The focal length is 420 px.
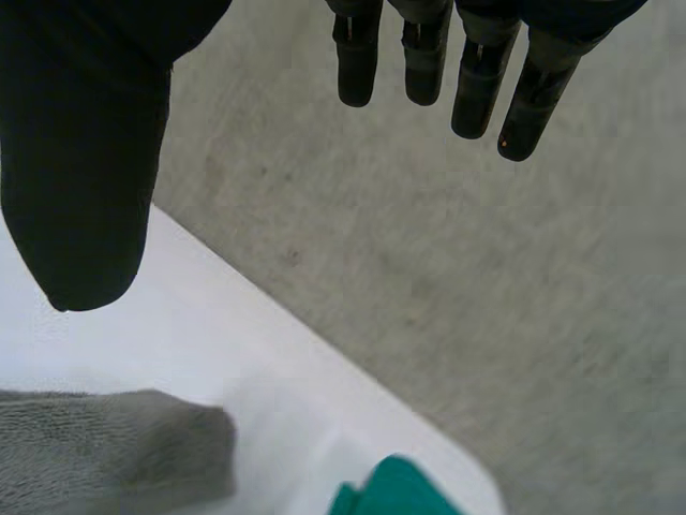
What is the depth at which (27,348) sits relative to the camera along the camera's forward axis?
0.31 metres

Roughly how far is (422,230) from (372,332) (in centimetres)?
17.1

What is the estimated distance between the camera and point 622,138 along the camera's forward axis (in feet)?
1.76

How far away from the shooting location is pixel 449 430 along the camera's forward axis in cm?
63.6

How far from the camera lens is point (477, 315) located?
1.984ft

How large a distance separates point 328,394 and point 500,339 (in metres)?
0.26

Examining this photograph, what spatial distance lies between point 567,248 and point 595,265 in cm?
4.3

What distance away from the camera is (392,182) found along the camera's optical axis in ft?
1.99

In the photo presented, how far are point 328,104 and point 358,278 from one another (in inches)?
10.13

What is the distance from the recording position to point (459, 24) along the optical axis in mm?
559

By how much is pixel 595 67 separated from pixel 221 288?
568 mm

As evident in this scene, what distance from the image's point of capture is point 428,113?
22.90 inches

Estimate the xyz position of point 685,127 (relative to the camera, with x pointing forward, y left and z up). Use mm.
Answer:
(521, -431, 158)

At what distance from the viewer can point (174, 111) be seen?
0.66 m

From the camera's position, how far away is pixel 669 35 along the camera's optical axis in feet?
1.68

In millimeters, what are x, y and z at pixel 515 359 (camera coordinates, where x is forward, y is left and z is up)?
(602, -251, -151)

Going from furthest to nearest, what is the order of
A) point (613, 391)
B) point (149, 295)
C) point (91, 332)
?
point (613, 391)
point (149, 295)
point (91, 332)

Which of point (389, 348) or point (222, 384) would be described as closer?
point (222, 384)

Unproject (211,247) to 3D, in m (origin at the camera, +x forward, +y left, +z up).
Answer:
(0.677, 0.204, 0.011)

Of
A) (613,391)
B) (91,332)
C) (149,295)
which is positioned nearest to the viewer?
(91,332)

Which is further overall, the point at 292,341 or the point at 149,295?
the point at 292,341

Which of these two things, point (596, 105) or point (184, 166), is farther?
point (184, 166)

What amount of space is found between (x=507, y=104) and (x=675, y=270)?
1.008 ft
